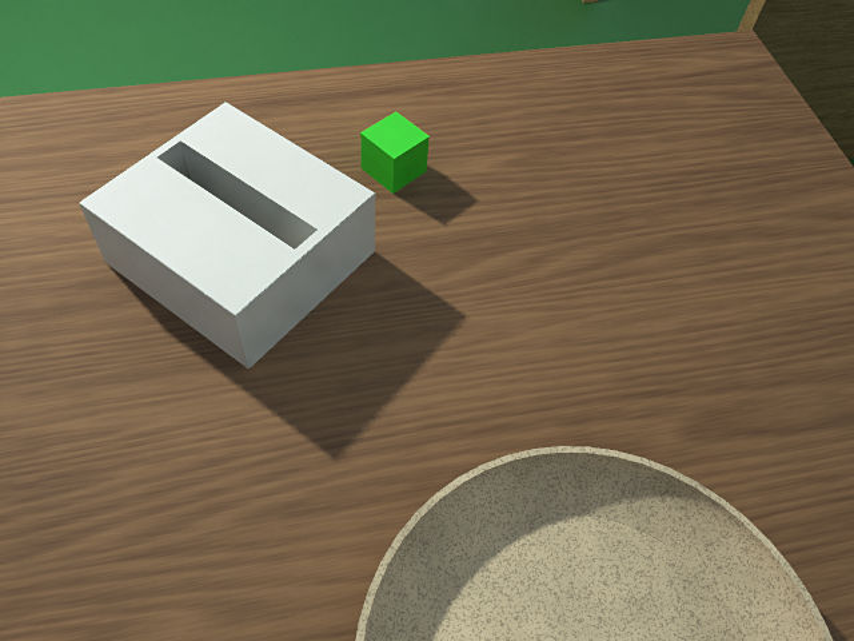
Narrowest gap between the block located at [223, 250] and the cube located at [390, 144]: 5.8 cm
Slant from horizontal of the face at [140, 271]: 90 deg
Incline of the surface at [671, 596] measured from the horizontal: 0 deg
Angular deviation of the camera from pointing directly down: 35 deg
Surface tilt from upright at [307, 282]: 0 deg
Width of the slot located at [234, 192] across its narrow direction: 2.4 cm
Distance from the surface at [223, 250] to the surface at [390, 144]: 17.8 cm
